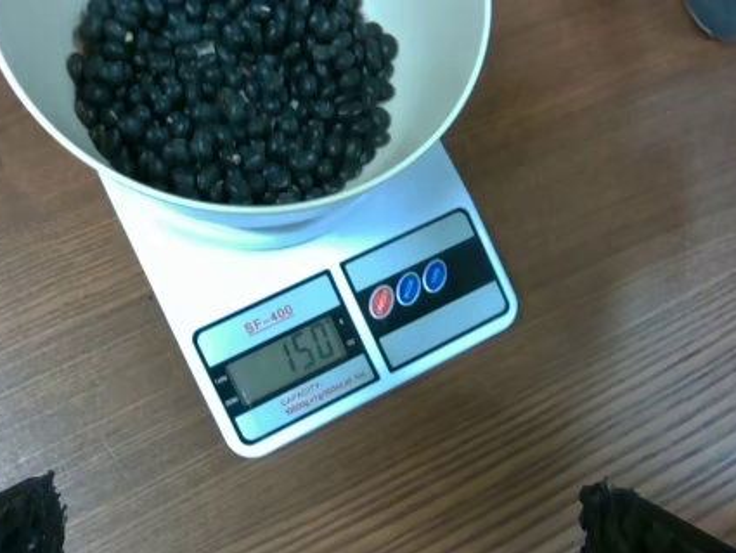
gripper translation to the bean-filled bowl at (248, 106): 36 millimetres to the left; 46 millimetres up; 177 millimetres forward
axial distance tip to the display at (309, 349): 151 millimetres
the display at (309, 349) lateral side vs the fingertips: left
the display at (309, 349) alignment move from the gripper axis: 12 millimetres to the left; 55 millimetres down
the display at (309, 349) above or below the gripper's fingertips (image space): above
